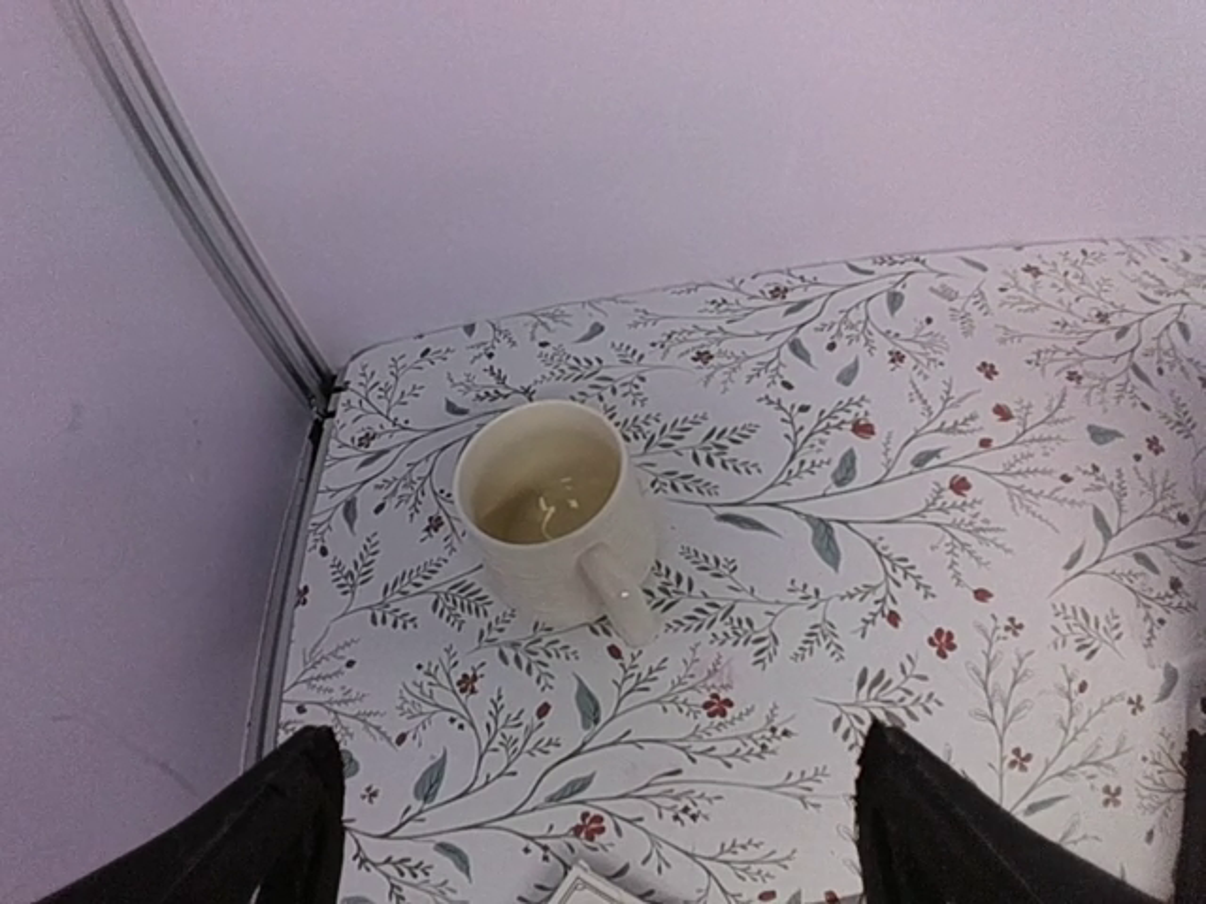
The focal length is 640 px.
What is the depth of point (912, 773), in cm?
7.4
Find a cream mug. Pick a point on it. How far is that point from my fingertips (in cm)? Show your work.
Where the fingertips would meet: pixel (599, 769), depth ~ 9.4 cm
Cream mug: pixel (554, 509), depth ~ 38.1 cm
Forward = object depth - fingertip depth = 38.1 - 9.4 = 28.7 cm
Right of the fingertips ~ -2.5 cm
Down from the fingertips ~ -1.3 cm
Distance = sqrt(forward**2 + right**2 + down**2) = sqrt(28.7**2 + (-2.5)**2 + (-1.3)**2) = 28.8 cm
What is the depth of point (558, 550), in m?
0.292
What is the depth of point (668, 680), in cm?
32.3
